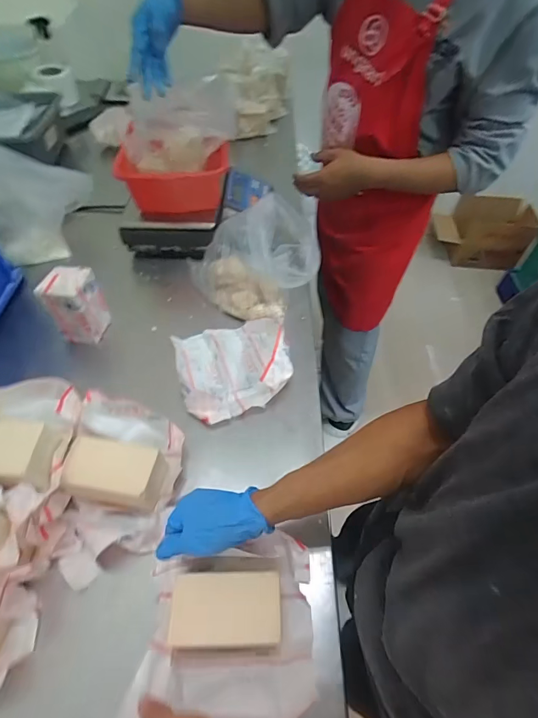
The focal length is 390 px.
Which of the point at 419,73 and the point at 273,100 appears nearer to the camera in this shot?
the point at 419,73

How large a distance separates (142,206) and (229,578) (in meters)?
0.68

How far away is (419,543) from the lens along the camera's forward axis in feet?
1.09

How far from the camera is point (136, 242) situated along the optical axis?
843mm

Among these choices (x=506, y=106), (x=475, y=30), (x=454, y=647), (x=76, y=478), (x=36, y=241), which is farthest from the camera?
(x=36, y=241)

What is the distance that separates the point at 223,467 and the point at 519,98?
0.83 m

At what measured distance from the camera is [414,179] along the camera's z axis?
818 millimetres

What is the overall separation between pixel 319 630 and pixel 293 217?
2.312 feet

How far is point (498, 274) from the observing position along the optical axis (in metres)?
2.38

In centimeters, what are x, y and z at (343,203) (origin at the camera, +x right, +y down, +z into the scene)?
(16.6, -34.4, 87.1)

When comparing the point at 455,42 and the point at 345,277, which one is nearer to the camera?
the point at 455,42

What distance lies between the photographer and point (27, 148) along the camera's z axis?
100.7 cm

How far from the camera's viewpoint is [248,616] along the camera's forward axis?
41.7 centimetres

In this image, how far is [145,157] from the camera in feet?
2.62

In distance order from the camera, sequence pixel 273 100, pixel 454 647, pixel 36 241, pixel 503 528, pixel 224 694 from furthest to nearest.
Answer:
pixel 273 100 > pixel 36 241 > pixel 224 694 > pixel 454 647 > pixel 503 528

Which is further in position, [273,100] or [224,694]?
[273,100]

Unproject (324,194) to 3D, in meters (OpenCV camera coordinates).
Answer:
(0.119, -0.352, 0.842)

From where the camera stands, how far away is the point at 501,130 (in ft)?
2.45

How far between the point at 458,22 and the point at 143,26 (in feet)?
1.74

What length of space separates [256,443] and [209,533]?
0.21 m

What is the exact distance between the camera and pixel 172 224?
818 millimetres

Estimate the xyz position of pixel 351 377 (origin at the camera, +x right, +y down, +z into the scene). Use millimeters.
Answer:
(268, 60, 1289)

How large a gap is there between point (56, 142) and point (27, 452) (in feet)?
3.17
